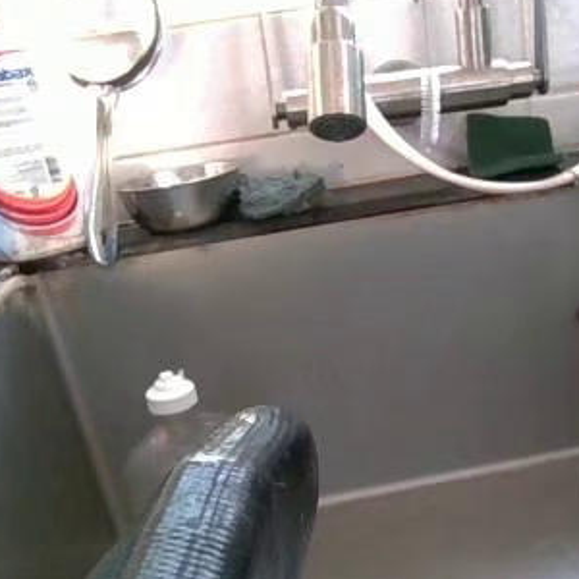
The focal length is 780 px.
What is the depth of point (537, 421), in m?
0.604
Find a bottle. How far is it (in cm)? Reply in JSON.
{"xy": [0, 130], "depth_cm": 46.6}
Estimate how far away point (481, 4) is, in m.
0.506
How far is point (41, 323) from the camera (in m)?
0.502
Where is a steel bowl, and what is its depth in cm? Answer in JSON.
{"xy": [166, 197], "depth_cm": 50.1}
